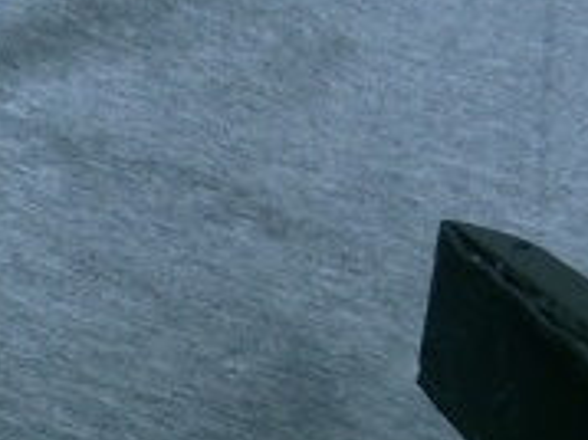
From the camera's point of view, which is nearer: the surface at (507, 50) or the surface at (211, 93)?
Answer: The nearer one is the surface at (211, 93).
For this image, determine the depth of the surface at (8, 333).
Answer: That's 118 mm.
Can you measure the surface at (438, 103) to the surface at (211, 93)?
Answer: My estimate is 50 mm.
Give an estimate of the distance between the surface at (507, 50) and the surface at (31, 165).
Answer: They're about 109 mm apart.
